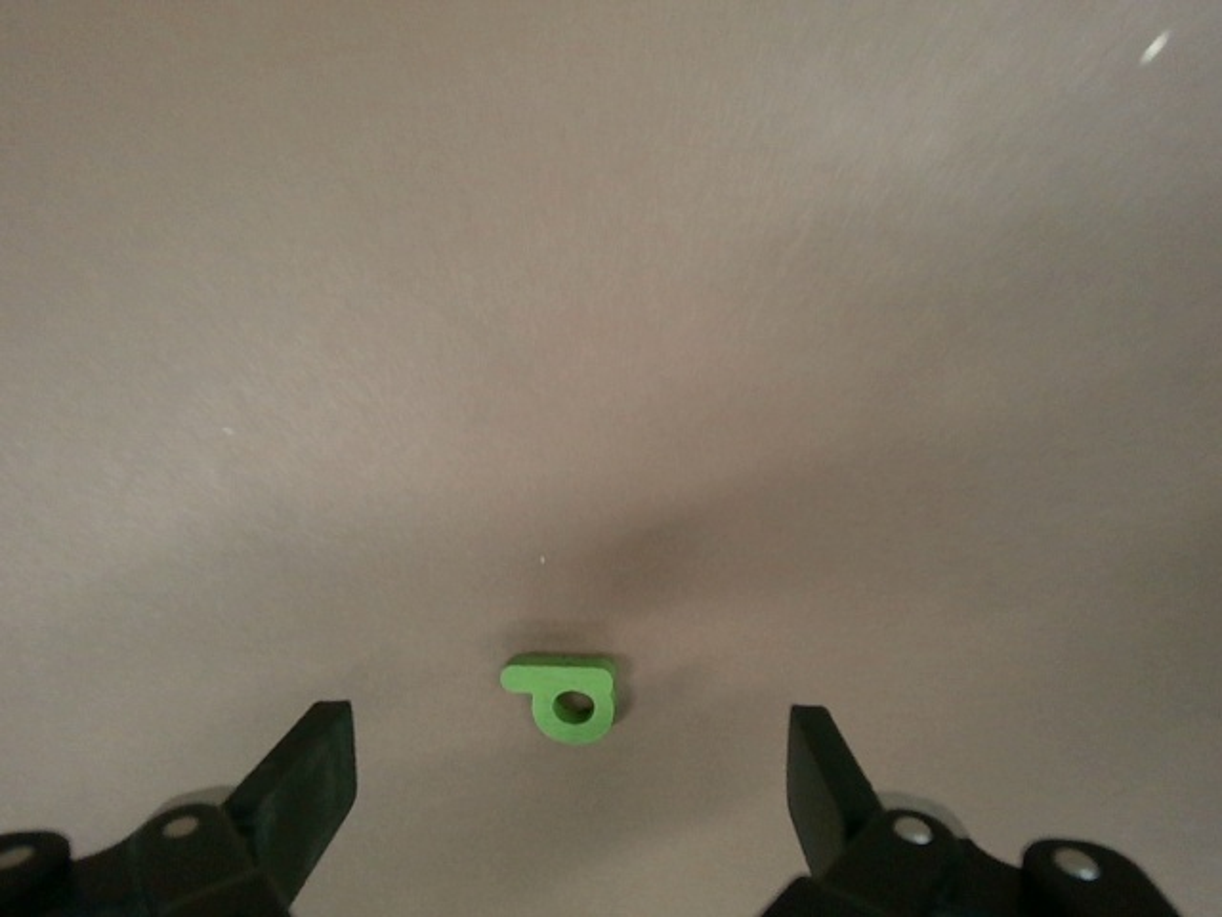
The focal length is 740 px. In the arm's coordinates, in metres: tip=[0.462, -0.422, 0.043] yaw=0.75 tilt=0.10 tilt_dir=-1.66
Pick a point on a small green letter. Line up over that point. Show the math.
Small green letter: pixel (566, 696)
Going straight down, the gripper lands at: (591, 664)
Error right in the image: about -0.009 m
Error up in the image: about -0.014 m
Image right, in the arm's axes = (cos(yaw), sin(yaw)) = (cos(0.75), sin(0.75)) = (0.732, 0.682)
Image up, in the arm's axes = (-sin(yaw), cos(yaw)) = (-0.682, 0.732)
Move = error right * image right + error up * image up = -0.009 * (0.732, 0.682) + (-0.014) * (-0.682, 0.732) = (0.003, -0.016) m
Goal = tip + move = (0.462, -0.422) + (0.003, -0.016) = (0.465, -0.438) m
Length of the move = sqrt(0.003^2 + (-0.016)^2) = 0.016 m
Lined up before the move (within 0.02 m)? 0.016 < 0.02, so yes
